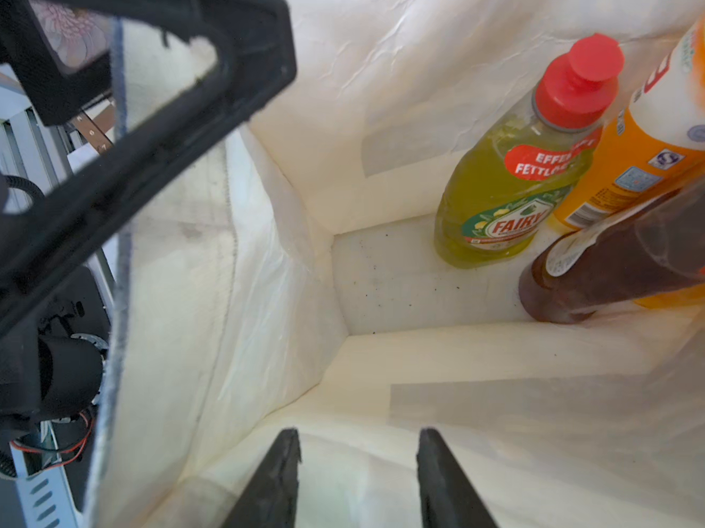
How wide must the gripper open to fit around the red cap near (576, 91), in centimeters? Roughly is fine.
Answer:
My estimate is 3 centimeters.
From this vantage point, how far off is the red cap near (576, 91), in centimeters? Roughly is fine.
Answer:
15 centimeters.
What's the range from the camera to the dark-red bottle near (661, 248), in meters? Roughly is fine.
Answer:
Roughly 0.17 meters.
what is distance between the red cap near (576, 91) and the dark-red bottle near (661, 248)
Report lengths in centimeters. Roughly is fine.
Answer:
Roughly 8 centimeters in a straight line.
